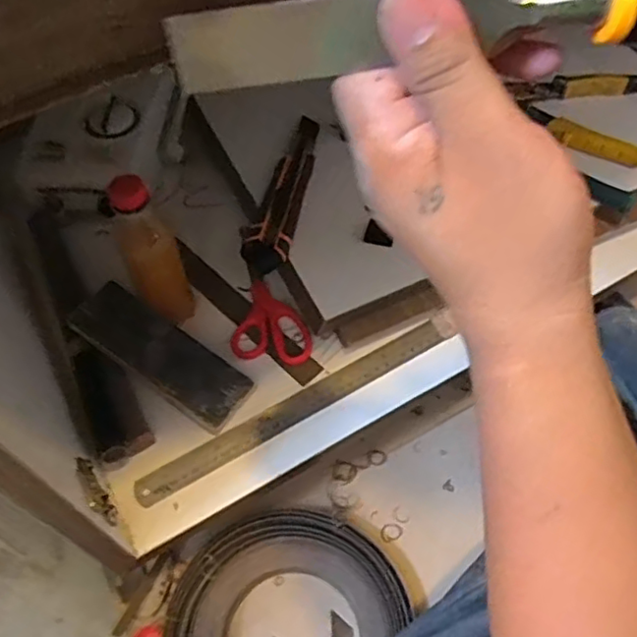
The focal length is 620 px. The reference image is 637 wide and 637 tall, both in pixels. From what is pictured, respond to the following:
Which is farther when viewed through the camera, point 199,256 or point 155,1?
point 199,256

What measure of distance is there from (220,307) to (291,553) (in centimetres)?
26.0

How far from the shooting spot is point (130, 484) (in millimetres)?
548

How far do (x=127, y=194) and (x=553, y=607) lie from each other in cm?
41.7

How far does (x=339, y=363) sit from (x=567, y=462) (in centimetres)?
39.1

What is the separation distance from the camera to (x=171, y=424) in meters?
0.579

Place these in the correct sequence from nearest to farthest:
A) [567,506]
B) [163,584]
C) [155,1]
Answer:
[155,1] < [567,506] < [163,584]

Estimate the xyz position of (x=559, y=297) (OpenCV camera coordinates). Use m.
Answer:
(0.080, -0.007, 0.205)

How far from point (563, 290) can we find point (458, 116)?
0.218ft

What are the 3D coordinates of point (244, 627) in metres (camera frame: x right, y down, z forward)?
(-0.072, 0.300, 0.605)

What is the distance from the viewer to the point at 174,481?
547 mm

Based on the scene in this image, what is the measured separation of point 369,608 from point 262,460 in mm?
178

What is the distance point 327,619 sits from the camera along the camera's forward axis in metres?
0.613

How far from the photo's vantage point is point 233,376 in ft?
1.892

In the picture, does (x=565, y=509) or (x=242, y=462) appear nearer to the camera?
(x=565, y=509)

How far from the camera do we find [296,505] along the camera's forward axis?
0.658 metres

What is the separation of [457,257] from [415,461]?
0.528 m

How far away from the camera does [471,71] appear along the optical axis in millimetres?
193

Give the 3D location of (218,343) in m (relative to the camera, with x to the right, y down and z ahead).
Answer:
(-0.099, 0.025, 0.618)

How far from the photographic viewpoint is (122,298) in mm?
599

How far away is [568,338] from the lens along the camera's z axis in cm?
21.1

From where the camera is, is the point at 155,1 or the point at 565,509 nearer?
the point at 155,1

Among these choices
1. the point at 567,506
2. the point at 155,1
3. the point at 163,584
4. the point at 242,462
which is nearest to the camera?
the point at 155,1
